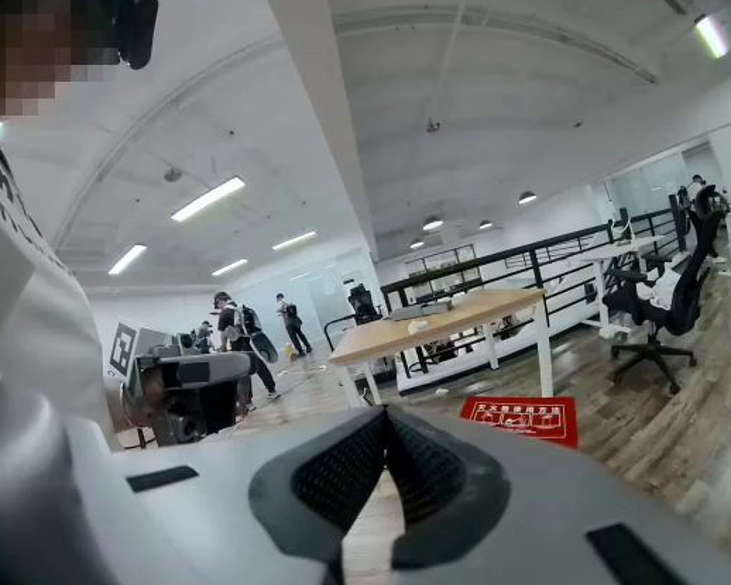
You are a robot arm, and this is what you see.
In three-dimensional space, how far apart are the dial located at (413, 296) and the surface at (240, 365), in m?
not visible
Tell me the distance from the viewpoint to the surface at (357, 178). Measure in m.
2.13 m
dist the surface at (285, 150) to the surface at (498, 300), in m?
3.72 m
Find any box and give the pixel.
(520, 417)
